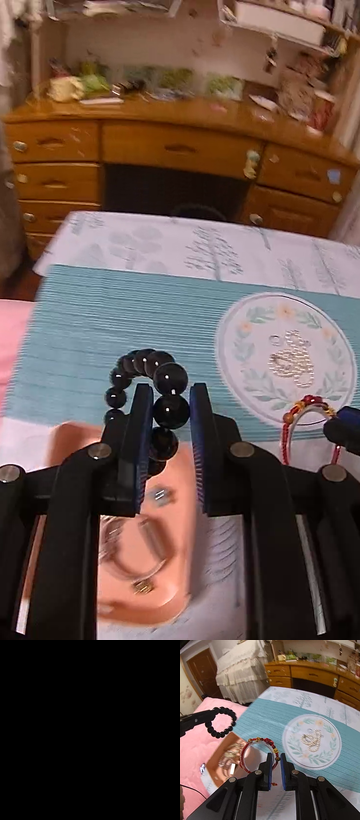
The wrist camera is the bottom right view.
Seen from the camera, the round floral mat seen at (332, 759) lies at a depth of 20 cm.
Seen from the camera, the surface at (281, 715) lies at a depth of 34 cm.
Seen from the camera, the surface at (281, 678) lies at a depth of 90 cm.
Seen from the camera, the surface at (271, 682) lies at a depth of 102 cm.
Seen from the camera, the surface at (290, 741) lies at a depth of 27 cm.
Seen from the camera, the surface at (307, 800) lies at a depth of 4 cm.
